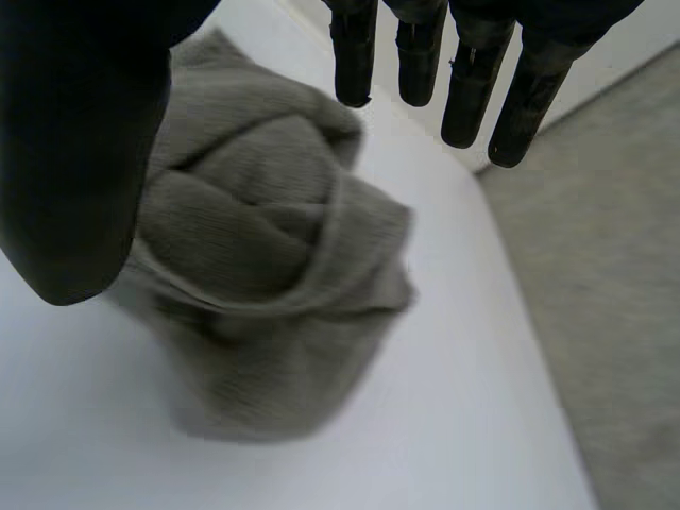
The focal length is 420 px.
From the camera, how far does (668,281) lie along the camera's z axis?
0.601 metres

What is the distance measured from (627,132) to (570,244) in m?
0.228

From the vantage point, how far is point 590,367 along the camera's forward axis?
631mm

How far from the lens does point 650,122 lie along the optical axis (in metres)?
0.716

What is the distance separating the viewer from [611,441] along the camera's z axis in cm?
57.3

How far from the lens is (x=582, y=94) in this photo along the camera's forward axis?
32.20 inches

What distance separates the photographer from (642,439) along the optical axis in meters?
0.550

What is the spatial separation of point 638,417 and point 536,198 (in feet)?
1.386

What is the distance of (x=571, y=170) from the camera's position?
0.792m

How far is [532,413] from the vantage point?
1.893 ft

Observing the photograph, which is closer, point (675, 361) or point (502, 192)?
point (675, 361)

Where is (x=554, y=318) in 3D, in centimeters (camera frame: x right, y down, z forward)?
(36.7, 11.2, 70.1)

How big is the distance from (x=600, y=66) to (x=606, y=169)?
0.678 ft

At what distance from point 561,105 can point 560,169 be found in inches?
5.43

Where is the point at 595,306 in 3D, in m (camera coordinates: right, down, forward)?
(0.412, 0.087, 0.660)

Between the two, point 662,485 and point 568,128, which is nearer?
point 662,485

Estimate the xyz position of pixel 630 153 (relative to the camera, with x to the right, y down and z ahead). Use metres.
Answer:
(0.510, -0.170, 0.718)

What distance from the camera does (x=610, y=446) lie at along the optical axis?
57.2 centimetres

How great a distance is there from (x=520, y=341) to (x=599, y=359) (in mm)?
113

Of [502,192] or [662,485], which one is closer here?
[662,485]

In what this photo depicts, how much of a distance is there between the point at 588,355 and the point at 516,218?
0.302 meters
